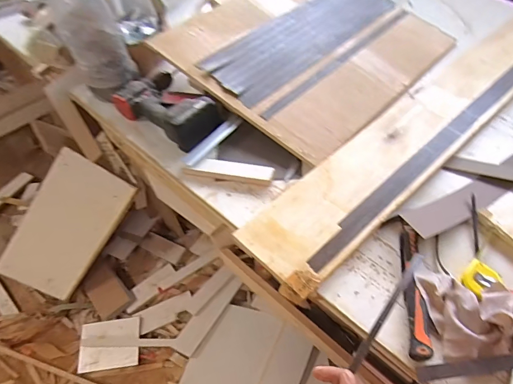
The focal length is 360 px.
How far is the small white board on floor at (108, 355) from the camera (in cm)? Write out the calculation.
Edges: (78, 351), (139, 351)
Real size ~ 22.4 cm
Apparent size = 139 - 78 = 61 px
Depth = focal length * real size / apparent size = 360 * 22.4 / 61 = 132.2 cm
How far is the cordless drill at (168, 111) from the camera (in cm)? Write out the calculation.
Edges: (128, 83), (210, 134)
Real size ~ 21.6 cm
Apparent size = sqrt((210 - 128)**2 + (134 - 83)**2) = 97 px
Depth = focal length * real size / apparent size = 360 * 21.6 / 97 = 80.2 cm
